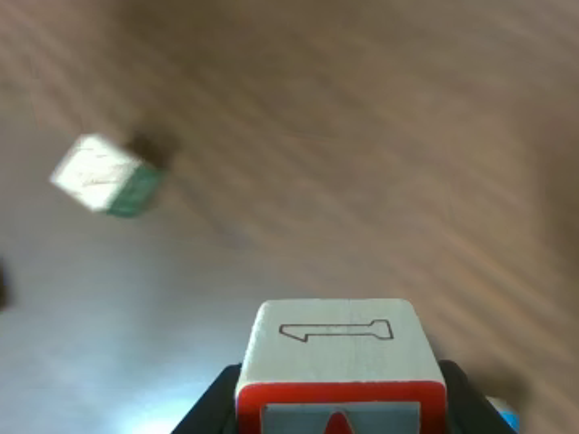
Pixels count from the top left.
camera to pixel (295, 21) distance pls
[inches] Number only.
11.4

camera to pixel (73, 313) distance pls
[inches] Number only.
11.5

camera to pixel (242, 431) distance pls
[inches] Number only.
3.0

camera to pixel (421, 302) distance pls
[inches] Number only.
10.2

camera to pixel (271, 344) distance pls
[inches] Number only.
3.4

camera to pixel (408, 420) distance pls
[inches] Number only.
2.9

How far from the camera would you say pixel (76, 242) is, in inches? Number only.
11.7

